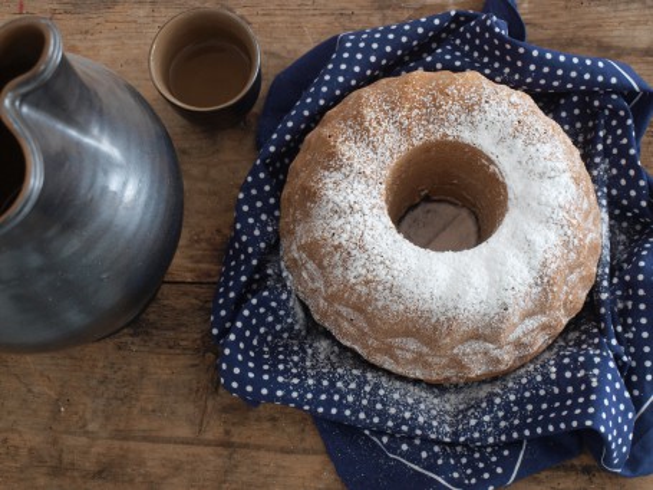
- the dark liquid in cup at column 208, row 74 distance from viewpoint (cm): 93.0
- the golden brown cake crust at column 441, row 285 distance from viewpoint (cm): 82.3
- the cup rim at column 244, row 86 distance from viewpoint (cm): 91.6
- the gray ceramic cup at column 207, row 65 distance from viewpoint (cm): 93.0
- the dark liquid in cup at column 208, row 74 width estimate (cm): 6.4
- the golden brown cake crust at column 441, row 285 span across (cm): 22.2
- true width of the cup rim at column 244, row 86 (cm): 8.4
